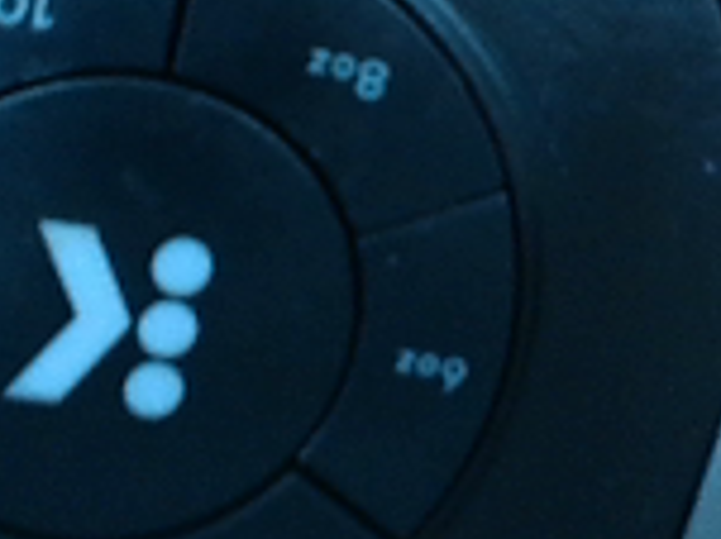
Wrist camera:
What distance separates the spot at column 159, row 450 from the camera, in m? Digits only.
0.118
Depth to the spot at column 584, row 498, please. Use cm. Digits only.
12.8
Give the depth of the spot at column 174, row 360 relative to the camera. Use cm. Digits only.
11.5
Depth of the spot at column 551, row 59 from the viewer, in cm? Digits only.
11.3
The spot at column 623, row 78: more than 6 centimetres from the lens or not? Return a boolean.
true
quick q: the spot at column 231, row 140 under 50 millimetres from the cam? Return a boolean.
false
